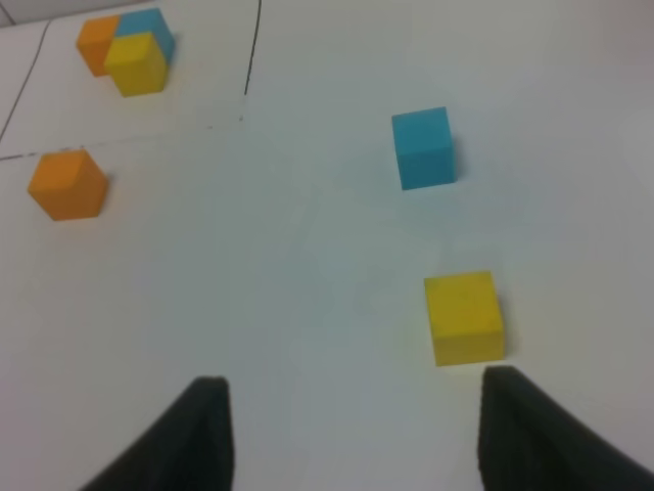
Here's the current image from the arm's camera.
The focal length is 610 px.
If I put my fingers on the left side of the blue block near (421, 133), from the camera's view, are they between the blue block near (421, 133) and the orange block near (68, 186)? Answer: yes
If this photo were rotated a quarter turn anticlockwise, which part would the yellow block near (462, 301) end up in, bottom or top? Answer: top
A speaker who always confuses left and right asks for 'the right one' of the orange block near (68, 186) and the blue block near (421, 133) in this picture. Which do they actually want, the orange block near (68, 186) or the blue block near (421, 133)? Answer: the orange block
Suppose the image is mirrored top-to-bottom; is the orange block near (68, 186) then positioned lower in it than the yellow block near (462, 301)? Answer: yes
